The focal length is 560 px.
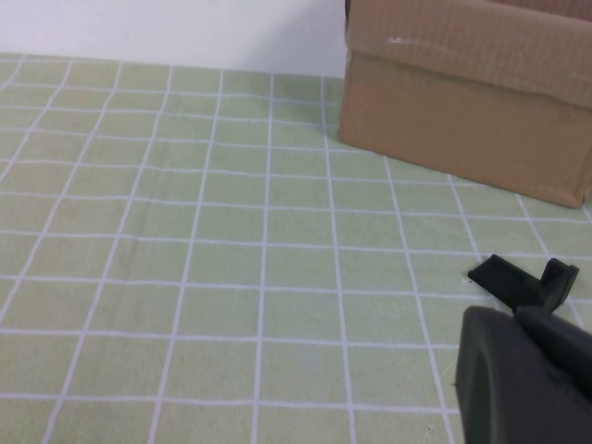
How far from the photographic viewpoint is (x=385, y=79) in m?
0.424

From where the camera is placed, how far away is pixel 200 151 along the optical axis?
456 millimetres

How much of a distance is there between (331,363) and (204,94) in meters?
0.309

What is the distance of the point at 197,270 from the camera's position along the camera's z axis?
0.357 metres

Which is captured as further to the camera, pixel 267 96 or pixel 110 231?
pixel 267 96

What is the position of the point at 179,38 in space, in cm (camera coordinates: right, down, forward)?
(-10.7, -18.6, 53.7)

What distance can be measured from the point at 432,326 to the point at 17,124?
0.369m

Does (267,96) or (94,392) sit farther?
(267,96)

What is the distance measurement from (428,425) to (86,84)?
42.2 cm

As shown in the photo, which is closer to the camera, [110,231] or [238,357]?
[238,357]

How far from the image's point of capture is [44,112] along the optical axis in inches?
19.08

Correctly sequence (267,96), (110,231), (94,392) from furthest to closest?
(267,96) > (110,231) > (94,392)

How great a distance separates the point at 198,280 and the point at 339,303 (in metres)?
0.089

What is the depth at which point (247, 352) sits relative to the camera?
0.312 metres

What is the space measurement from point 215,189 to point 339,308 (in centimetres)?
14.2

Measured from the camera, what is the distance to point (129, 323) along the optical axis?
0.323 meters

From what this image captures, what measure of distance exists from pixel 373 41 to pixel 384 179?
0.104 metres

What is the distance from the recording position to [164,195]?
1.348ft

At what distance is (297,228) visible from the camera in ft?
1.287

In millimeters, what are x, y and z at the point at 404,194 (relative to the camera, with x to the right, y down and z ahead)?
(85, -30, 429)

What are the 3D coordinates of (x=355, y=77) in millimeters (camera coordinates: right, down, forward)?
(48, -121, 433)

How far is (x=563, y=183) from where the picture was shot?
416 millimetres

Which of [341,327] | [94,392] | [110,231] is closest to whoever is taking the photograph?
[94,392]
